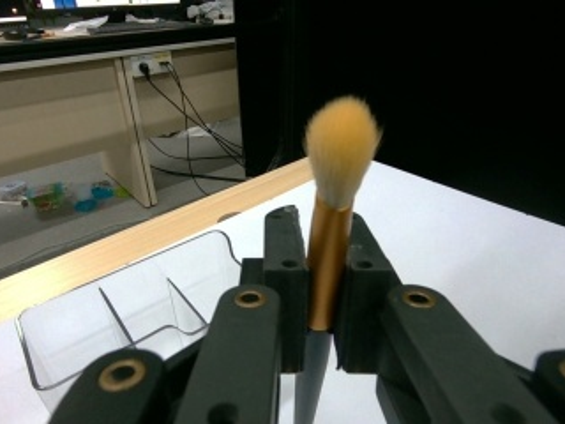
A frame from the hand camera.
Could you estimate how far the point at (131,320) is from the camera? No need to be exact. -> 25 centimeters.
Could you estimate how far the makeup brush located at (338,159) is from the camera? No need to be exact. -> 7 centimeters.
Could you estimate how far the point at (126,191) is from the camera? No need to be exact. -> 192 centimeters.
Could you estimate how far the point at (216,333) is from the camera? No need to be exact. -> 6 centimeters.
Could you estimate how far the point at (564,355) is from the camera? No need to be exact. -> 6 centimeters.
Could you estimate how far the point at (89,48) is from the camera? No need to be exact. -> 96 centimeters.
